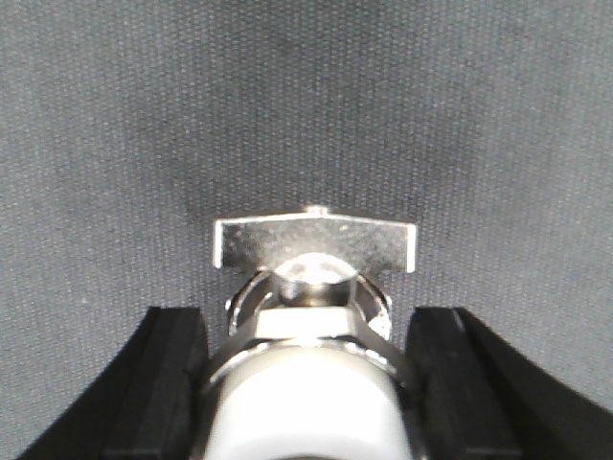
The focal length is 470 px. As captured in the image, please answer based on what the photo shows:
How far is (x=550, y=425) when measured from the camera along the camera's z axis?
6.7cm

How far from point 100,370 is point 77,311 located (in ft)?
0.084

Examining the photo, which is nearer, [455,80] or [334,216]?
[334,216]

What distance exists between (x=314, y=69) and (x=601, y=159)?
0.103 meters

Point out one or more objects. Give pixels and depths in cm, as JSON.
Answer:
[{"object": "valve", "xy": [313, 288], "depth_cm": 11.3}]

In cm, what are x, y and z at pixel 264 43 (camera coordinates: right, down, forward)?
(-1.4, -5.7, 15.7)

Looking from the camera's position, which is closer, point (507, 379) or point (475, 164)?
point (507, 379)

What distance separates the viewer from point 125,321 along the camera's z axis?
0.599 feet

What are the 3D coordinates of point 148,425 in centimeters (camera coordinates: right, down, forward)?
(-2.4, 3.3, 7.4)

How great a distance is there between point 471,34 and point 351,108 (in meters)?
0.045

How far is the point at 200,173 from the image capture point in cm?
16.8

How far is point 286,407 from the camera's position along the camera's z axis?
8.1cm

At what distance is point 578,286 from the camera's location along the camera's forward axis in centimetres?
17.7

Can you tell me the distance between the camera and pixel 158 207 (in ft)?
0.562

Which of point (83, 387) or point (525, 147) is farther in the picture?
point (83, 387)

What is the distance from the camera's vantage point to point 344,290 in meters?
0.113

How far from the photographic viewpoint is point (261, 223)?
11.6 centimetres

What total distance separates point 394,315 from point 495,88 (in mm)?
89
